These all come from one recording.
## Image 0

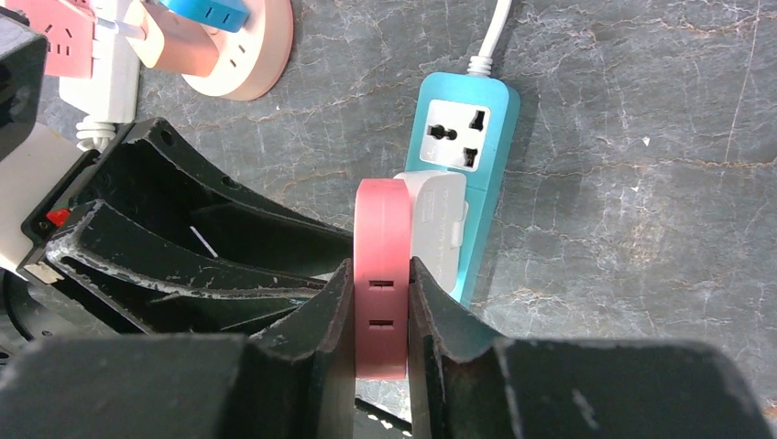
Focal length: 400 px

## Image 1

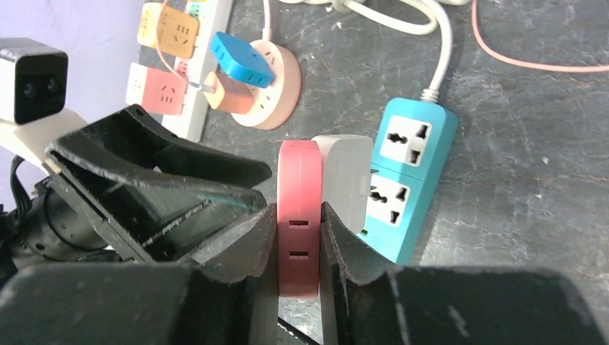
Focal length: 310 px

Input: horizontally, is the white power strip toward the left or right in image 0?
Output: left
